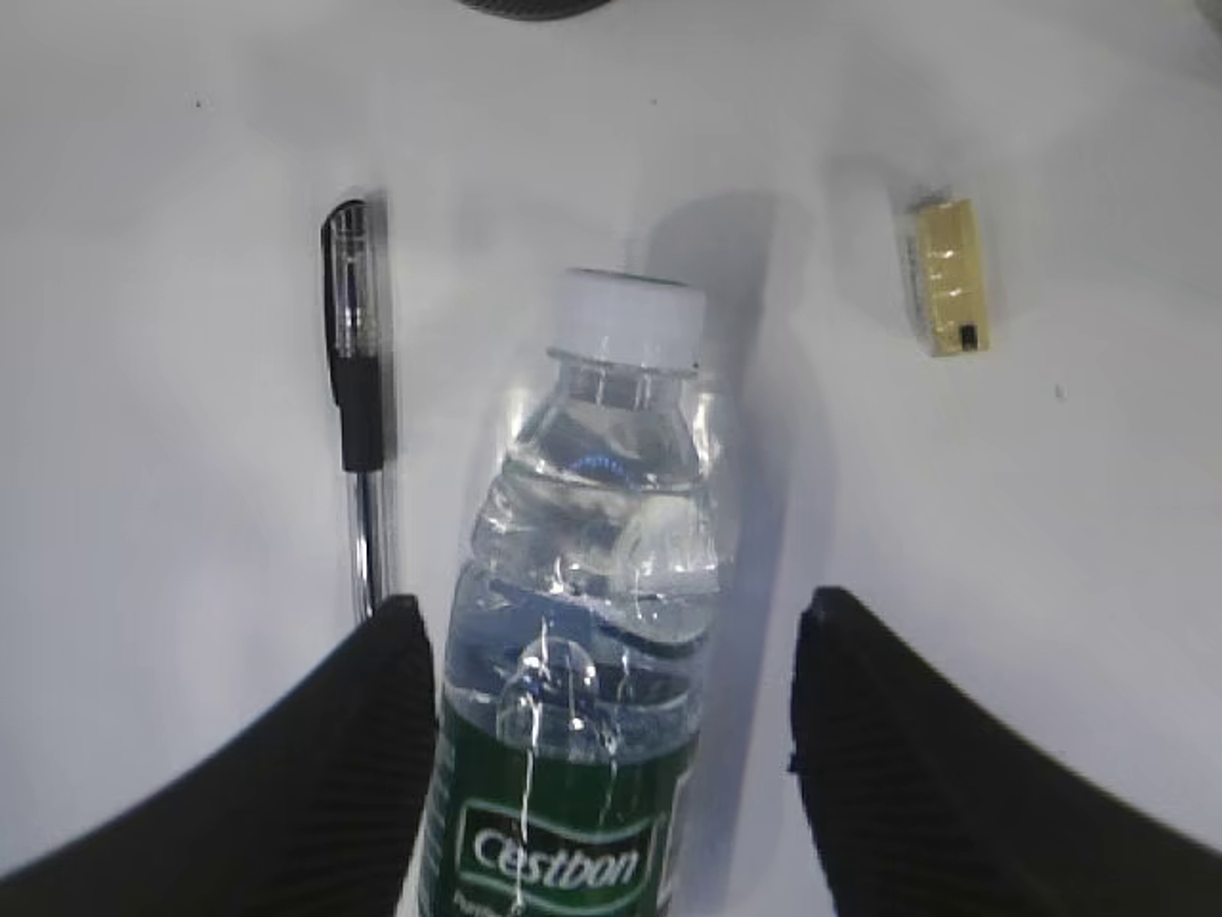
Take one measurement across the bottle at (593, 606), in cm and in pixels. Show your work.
Real size ≈ 5.8 cm
Endpoints: (455, 582), (710, 628)
Size in pixels = sqrt((710 - 455)^2 + (628 - 582)^2) = 259 px
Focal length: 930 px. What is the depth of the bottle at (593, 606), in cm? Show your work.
Distance from the camera = focal length * real size / size in pixels = 930 * 5.8 / 259 = 20.8 cm
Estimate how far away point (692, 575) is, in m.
0.207
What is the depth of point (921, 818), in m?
0.077
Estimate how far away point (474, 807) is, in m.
0.199
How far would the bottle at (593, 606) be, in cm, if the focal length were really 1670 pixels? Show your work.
Distance from the camera = focal length * real size / size in pixels = 1670 * 5.8 / 259 = 37.4 cm
